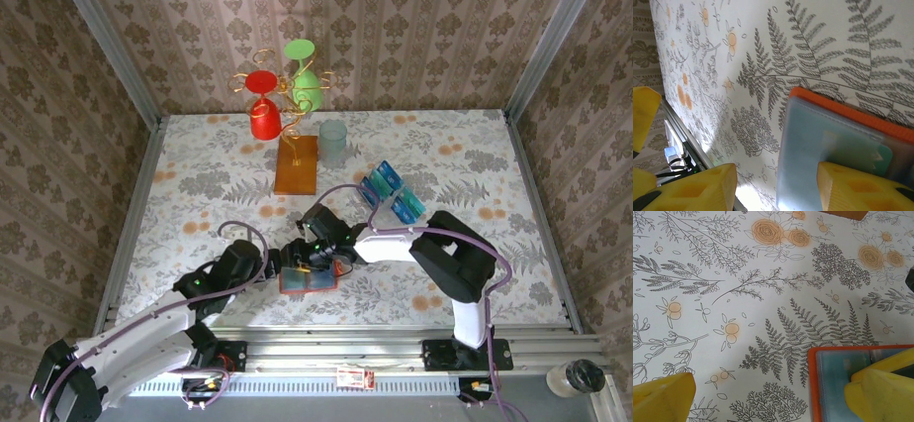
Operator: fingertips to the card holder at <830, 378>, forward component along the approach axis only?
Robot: 5.3 centimetres
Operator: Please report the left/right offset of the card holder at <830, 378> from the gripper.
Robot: Right 5.2 centimetres
